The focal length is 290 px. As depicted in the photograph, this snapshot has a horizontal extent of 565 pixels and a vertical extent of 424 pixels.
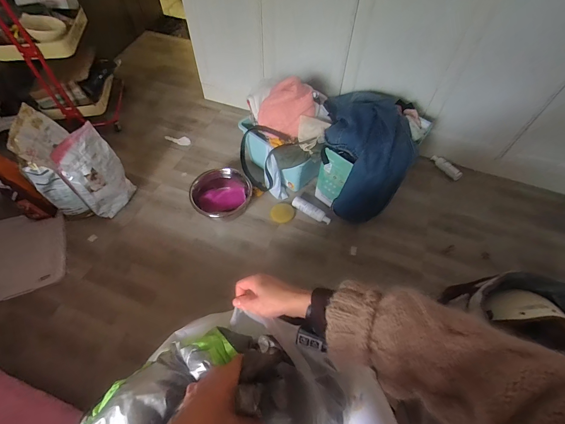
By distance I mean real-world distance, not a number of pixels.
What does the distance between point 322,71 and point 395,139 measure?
0.57 meters

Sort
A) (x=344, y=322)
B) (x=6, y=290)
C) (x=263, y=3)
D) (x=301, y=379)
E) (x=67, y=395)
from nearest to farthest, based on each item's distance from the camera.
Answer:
(x=344, y=322), (x=301, y=379), (x=67, y=395), (x=6, y=290), (x=263, y=3)

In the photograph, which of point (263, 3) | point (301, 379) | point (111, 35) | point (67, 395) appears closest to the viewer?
point (301, 379)

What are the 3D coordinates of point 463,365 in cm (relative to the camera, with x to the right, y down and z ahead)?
(17.7, 15.0, 28.2)

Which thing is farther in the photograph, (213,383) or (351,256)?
(351,256)

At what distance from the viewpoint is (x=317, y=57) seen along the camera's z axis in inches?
50.65

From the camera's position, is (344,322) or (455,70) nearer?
(344,322)

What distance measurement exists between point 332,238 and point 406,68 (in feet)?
2.64

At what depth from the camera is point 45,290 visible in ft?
3.36

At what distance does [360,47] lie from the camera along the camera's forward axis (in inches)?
47.21

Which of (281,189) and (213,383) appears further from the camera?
(281,189)

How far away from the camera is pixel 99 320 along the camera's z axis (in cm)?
95.3

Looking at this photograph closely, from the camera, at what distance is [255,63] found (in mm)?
1404

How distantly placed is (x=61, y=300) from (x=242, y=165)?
0.84m

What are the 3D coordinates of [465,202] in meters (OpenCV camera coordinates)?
(0.782, -0.040, 1.230)

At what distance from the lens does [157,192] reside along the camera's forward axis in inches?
51.53

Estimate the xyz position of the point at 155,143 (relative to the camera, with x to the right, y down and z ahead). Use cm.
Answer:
(-65.9, -35.6, 149.5)

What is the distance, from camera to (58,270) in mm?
1083

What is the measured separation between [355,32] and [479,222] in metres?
0.92

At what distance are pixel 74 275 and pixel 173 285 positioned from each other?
384 millimetres

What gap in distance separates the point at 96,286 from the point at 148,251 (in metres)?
0.21

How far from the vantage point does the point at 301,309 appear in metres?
0.41

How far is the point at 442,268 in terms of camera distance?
46.42 inches
